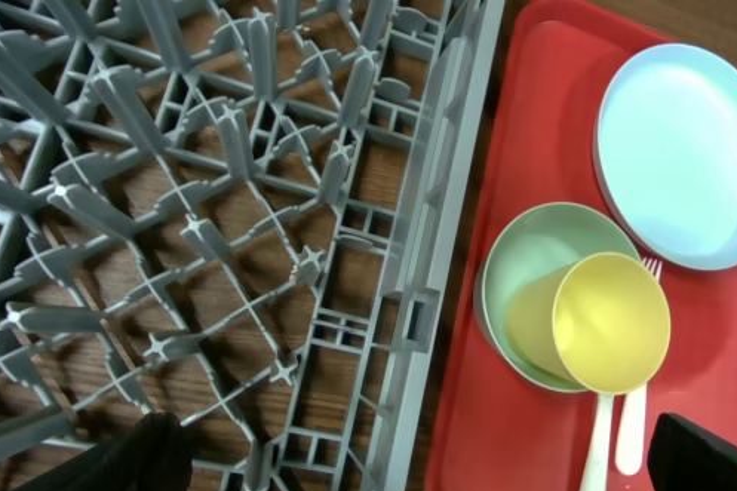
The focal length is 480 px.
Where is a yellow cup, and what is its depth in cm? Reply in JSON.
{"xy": [589, 313], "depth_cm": 31.2}
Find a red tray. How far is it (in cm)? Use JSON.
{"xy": [513, 429], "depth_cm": 33.2}
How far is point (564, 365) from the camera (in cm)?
25.2
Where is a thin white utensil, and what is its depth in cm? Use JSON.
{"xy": [629, 451], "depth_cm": 34.6}
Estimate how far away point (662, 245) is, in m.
0.380
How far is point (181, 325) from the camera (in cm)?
27.0
